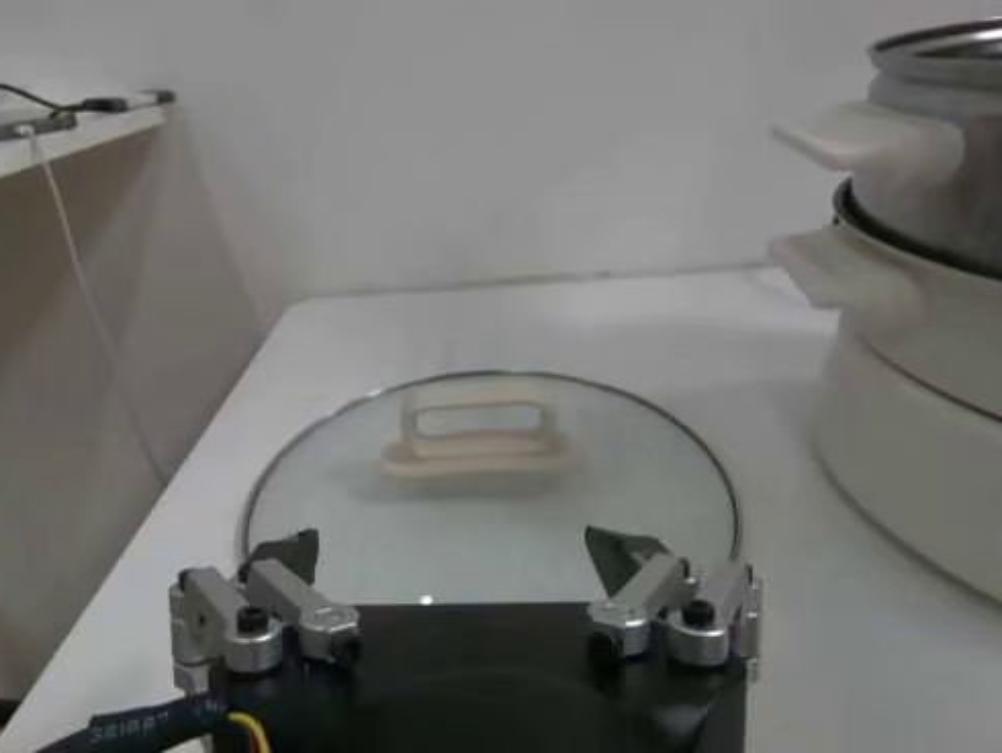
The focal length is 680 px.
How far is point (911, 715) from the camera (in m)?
0.26
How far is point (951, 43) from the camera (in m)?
0.36
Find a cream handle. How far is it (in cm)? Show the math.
Location: (866, 140)
Edge pixels: (788, 127), (962, 154)
Apparent size = sqrt((962 - 788)^2 + (154 - 127)^2) = 176 px
Physical size ≈ 7.0 cm
Distance from the camera = focal length * physical size / apparent size = 680 * 7.0 / 176 = 27.0 cm
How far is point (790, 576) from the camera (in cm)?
32.5
